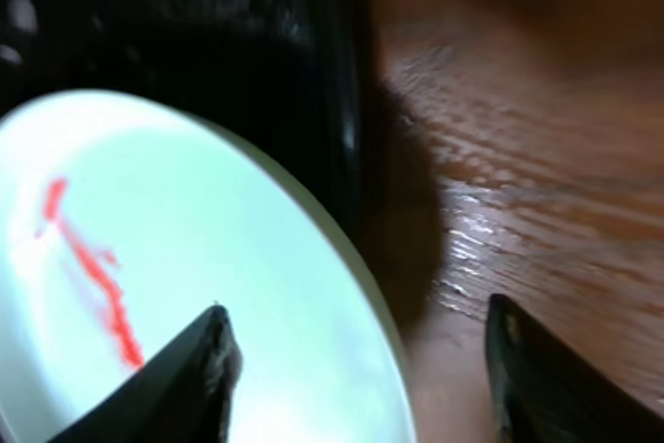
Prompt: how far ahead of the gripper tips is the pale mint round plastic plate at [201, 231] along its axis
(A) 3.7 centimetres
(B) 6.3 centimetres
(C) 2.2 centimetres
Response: (B) 6.3 centimetres

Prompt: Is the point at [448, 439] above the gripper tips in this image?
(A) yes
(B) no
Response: (B) no

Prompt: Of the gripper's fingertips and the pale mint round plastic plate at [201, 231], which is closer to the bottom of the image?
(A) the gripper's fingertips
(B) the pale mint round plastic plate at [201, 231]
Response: (A) the gripper's fingertips

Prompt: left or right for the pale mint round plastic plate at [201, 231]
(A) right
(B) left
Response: (B) left

